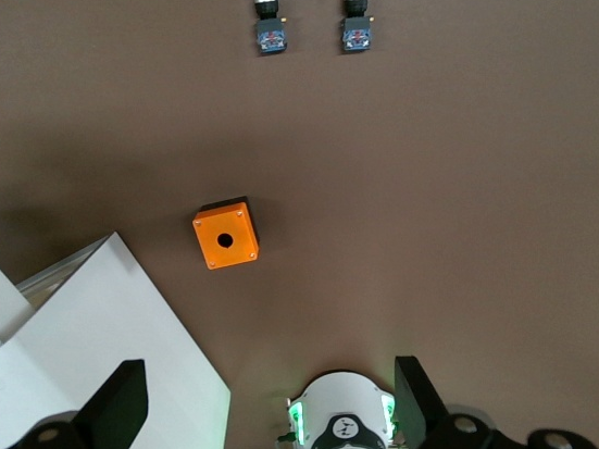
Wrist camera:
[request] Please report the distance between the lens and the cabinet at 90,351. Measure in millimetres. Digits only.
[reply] 477
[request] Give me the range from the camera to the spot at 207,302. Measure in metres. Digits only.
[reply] 0.700
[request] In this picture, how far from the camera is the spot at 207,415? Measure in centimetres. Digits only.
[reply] 65.1
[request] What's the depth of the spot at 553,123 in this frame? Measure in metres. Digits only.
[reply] 0.591
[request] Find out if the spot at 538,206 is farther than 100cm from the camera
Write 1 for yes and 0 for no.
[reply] 0
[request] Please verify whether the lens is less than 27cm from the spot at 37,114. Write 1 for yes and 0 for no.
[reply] 0
